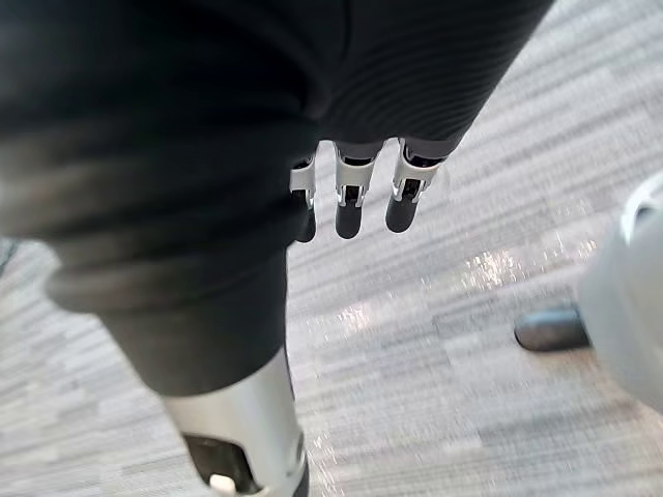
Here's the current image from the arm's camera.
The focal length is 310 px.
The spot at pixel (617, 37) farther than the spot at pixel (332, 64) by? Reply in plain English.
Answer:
Measured from the camera, the spot at pixel (617, 37) sits behind the spot at pixel (332, 64) by 45.5 centimeters.
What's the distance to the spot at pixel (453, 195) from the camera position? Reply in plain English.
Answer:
The camera is separated from the spot at pixel (453, 195) by 58.7 centimeters.
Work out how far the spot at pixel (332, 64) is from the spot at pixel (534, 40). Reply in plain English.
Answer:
The segment joining the spot at pixel (332, 64) and the spot at pixel (534, 40) has a length of 74.1 centimeters.
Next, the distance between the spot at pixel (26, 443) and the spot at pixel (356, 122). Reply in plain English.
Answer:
The straight-line distance between the spot at pixel (26, 443) and the spot at pixel (356, 122) is 156.7 centimeters.
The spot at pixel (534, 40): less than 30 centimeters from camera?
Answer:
No
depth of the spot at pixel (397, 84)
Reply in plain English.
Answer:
In this image, the depth of the spot at pixel (397, 84) is roughly 7.1 centimeters.
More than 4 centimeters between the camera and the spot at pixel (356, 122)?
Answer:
Yes
